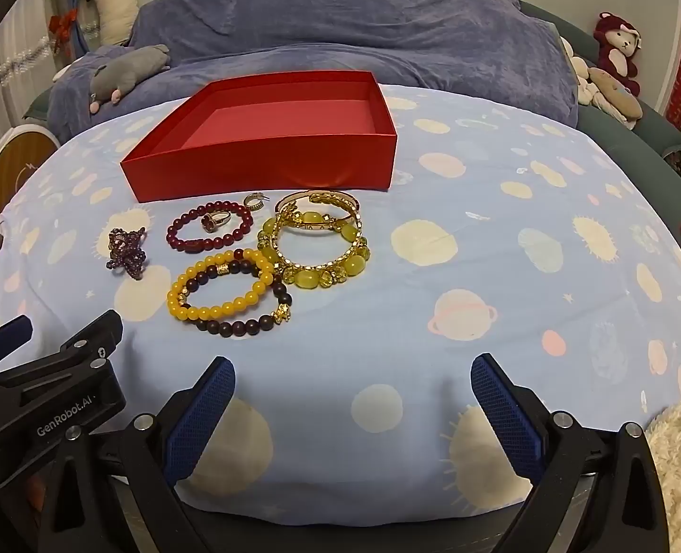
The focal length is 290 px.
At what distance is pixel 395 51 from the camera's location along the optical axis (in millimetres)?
895

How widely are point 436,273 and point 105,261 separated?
25.5cm

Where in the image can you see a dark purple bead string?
(126,252)

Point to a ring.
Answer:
(215, 219)

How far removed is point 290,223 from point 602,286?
256 millimetres

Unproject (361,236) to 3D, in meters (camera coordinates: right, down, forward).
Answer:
(0.014, -0.026, 0.192)

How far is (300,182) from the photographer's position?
0.736 ft

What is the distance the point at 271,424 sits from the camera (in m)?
0.123

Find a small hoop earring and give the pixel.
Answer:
(255, 202)

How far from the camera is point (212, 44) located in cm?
96.6

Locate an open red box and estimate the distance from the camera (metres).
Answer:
[261, 165], 0.210 metres

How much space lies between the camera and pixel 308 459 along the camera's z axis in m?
0.113

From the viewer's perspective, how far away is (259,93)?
35.8 centimetres

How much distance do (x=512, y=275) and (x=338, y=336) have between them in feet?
0.408

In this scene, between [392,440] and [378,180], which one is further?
[378,180]

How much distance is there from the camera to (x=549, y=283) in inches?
6.78

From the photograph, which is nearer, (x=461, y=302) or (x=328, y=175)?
(x=461, y=302)

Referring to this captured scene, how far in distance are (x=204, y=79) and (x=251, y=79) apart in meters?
0.663

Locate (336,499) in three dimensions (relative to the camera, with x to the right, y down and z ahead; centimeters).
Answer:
(-0.3, 9.7, 10.1)

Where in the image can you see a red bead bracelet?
(181,239)

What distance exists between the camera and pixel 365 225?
20.5 centimetres
